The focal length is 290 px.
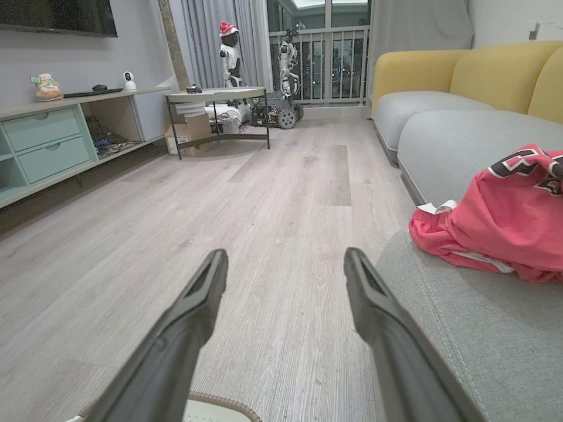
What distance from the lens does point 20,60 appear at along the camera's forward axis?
5.391 feet

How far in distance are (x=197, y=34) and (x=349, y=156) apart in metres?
2.607

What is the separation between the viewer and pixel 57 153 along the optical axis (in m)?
1.498

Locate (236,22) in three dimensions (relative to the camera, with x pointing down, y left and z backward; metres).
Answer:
(-2.205, 0.530, -3.407)

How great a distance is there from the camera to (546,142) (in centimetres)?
83.2

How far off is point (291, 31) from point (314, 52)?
0.595m

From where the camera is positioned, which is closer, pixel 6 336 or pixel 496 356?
pixel 496 356

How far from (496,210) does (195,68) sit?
3.887m

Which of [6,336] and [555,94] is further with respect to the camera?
[555,94]

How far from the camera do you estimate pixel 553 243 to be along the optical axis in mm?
279

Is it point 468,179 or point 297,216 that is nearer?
point 468,179

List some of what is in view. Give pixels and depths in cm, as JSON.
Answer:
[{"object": "small table", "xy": [216, 97], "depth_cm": 218.1}, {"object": "seat", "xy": [495, 328], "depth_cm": 29.2}]

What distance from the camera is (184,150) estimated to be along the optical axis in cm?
242.2

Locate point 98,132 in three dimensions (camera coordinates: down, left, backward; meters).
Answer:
(-0.575, 1.334, -2.134)

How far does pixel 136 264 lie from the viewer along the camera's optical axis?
1063 mm

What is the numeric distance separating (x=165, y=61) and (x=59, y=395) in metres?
3.143

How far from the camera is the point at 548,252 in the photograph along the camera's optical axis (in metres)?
0.278

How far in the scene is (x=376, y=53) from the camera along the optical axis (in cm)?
329.5
